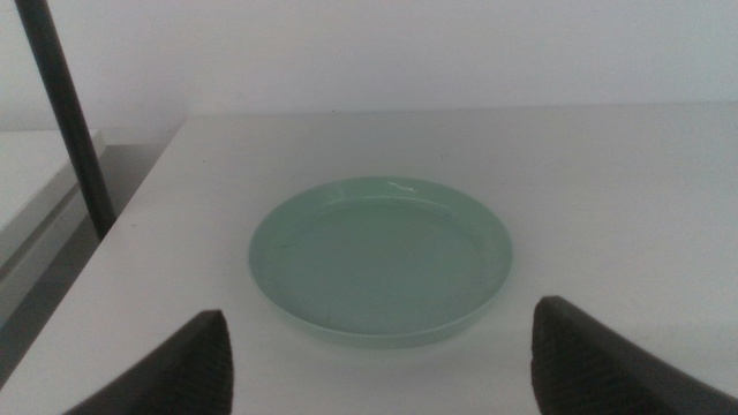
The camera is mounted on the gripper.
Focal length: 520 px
the black pole at column 85, row 172 distance from fingertips ... 37.7 cm
the mint green bowl at column 381, row 254 distance to camera ... 38.9 cm
